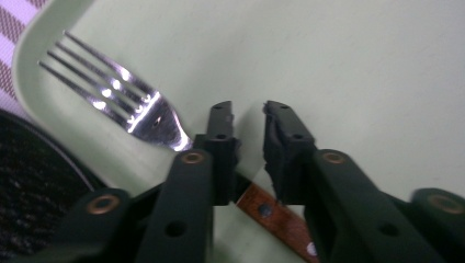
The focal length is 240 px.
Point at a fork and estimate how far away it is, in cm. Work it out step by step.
Location: (129, 102)
Opposite edges: (107, 115), (136, 76)
Size in pixels = √((136 − 107)² + (115 − 76)²) = 49 px
True size ≈ 2.4 cm
Distance = focal length × true size ÷ size in pixels = 240 × 2.4 ÷ 49 = 11.8 cm
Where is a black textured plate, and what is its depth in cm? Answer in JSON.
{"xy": [45, 180], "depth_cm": 10.7}
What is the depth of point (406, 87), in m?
0.115
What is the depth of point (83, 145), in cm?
11.0
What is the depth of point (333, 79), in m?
0.116
